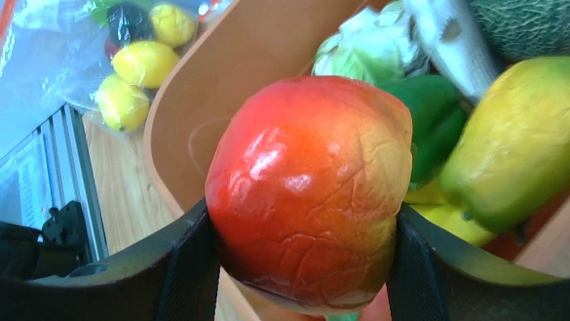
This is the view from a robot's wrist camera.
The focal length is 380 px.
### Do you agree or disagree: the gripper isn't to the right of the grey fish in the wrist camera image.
Agree.

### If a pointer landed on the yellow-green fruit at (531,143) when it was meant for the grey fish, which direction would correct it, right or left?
Left.

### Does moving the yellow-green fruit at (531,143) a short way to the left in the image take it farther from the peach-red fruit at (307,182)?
No.

